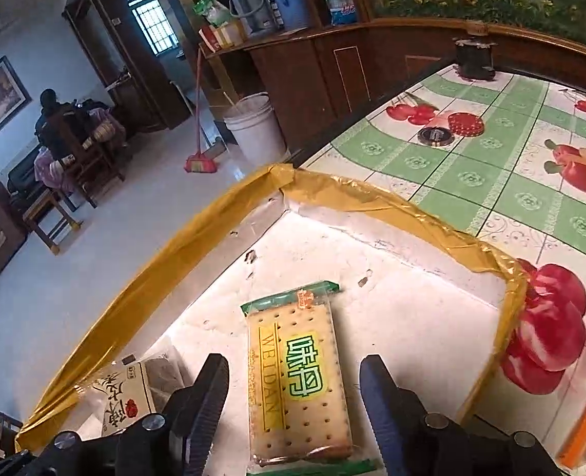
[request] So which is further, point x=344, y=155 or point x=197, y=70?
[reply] Point x=197, y=70.
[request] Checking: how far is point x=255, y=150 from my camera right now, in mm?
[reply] Roughly 1830 millimeters.
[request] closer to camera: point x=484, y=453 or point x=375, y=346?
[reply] Point x=484, y=453.
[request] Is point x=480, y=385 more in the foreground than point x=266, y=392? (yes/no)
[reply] Yes.
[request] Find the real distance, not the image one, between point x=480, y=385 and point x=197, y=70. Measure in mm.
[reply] Roughly 2259 millimeters.
